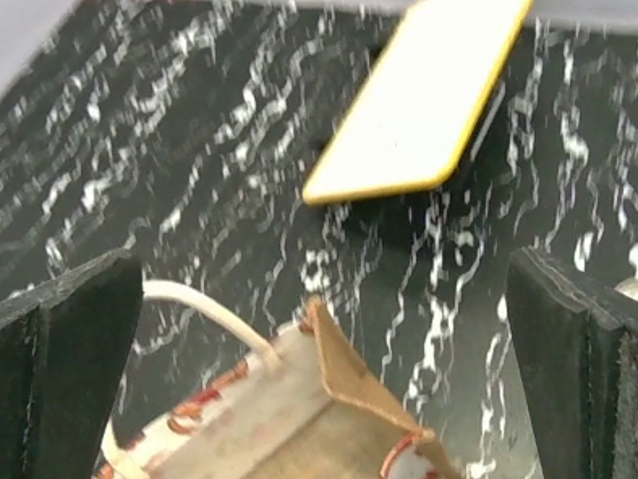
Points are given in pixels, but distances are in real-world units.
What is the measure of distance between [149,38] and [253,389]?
0.61 m

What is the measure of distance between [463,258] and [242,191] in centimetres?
25.9

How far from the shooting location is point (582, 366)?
0.10m

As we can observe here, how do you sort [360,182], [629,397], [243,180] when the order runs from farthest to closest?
[243,180] → [360,182] → [629,397]

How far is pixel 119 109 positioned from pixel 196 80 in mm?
109

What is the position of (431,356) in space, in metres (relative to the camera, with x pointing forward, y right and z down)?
(0.558, 0.098, 0.101)

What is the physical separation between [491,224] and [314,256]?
0.578 feet

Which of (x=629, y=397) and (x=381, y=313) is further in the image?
(x=381, y=313)

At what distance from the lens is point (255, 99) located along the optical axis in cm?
77.9

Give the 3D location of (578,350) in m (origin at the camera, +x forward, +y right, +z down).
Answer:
(0.105, 0.043, 0.018)

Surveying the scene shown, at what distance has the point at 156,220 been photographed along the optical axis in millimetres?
724

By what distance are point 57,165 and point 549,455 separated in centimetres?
79.8

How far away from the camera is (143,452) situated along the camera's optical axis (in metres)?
0.44

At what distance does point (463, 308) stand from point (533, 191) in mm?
139

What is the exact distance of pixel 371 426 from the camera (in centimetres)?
54.1

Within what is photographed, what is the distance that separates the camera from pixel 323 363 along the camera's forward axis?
0.41 meters

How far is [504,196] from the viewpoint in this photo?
617 millimetres

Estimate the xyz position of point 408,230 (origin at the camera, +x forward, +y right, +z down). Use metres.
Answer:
(0.627, 0.089, -0.009)

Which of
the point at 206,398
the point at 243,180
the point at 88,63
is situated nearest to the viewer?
the point at 206,398

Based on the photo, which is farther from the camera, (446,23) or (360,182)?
(446,23)

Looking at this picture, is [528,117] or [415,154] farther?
[528,117]

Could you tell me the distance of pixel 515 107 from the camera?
0.67 meters

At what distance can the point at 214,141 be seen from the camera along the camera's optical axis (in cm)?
76.2
